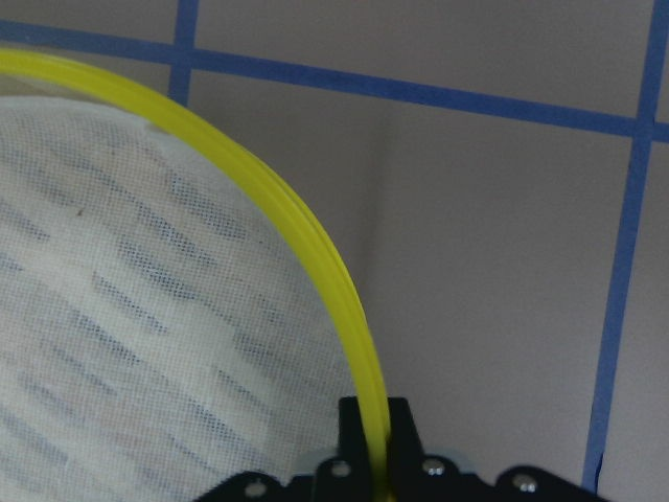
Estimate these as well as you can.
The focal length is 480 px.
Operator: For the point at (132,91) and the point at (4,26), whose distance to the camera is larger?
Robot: point at (4,26)
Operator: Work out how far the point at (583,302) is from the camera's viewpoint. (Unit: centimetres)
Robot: 25.0
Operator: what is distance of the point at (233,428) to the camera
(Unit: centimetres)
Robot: 17.3
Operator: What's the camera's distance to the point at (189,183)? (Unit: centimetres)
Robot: 16.3
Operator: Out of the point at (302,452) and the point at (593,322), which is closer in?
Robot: point at (302,452)
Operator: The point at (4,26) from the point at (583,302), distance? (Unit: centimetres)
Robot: 32.2
